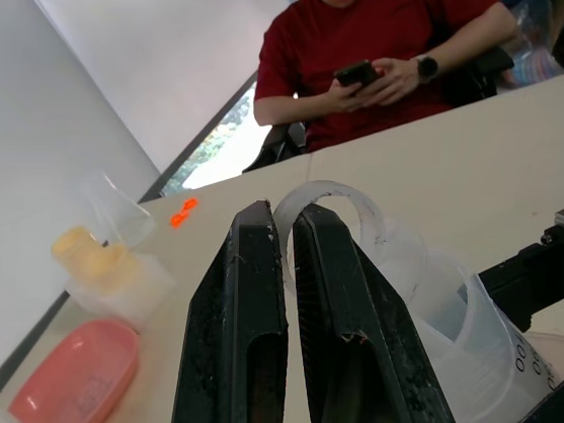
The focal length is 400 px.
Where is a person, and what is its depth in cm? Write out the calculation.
Location: (375, 32)
Endpoints: (264, 33), (463, 65)
Apparent span = √((463 − 264)² + (65 − 33)²) = 202 px
True span ≈ 51.3 cm
Distance from the camera = focal length × true span ÷ apparent span = 400 × 51.3 ÷ 202 = 101.6 cm
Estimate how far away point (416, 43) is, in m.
0.96
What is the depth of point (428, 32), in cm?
96.7
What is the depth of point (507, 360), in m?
0.11
